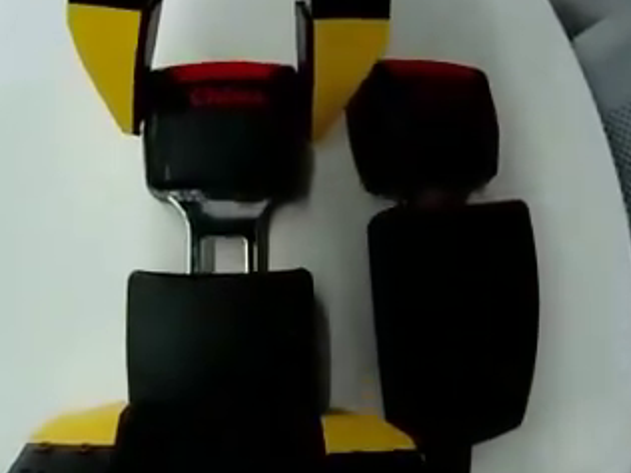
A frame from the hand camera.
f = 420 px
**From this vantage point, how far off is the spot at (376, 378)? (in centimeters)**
13.6

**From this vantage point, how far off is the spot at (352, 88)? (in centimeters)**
11.9

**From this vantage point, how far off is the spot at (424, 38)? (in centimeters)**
17.2

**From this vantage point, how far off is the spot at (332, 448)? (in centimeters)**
8.5

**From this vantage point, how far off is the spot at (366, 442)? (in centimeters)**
8.7

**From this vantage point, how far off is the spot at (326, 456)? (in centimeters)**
8.2

